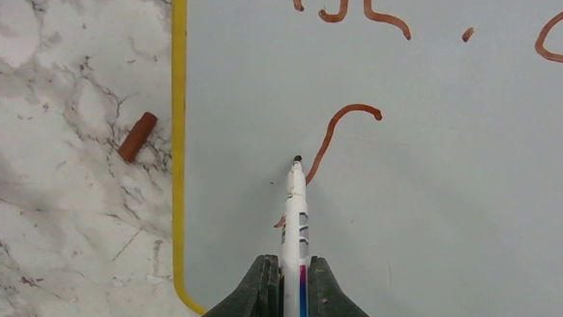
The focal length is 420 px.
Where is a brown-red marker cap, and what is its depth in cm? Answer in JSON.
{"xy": [135, 138], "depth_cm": 31.6}
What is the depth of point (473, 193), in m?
0.199
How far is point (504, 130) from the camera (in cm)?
18.1
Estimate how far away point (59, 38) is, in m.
0.346
